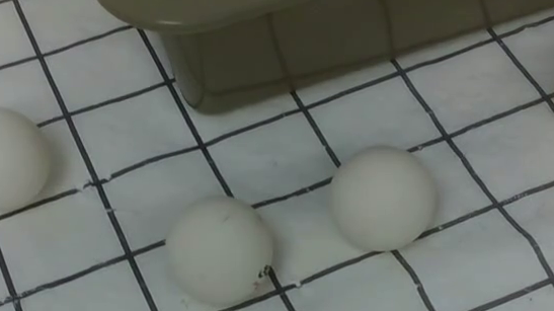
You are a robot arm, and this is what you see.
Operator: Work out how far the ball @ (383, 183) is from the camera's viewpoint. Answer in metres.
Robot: I'd say 0.340 meters.
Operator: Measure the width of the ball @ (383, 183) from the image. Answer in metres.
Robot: Maybe 0.040 meters.
